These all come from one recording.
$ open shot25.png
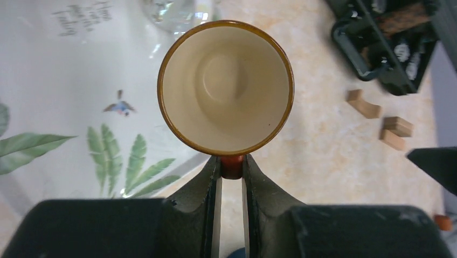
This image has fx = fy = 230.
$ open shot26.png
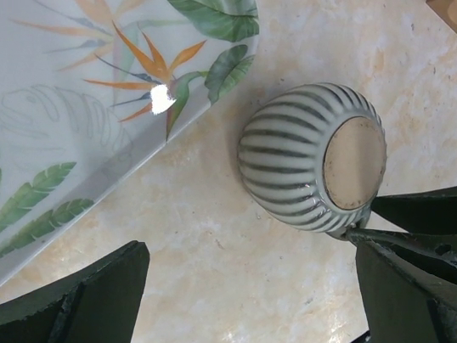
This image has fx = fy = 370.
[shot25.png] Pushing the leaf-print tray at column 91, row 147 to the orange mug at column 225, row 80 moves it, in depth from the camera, closer
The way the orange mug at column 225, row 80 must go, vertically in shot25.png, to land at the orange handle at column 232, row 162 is down.
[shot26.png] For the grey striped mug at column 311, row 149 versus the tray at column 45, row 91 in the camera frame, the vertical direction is down.
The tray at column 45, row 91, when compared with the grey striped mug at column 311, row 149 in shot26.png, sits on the left.
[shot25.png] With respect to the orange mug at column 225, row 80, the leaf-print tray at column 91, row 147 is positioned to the left in the frame.
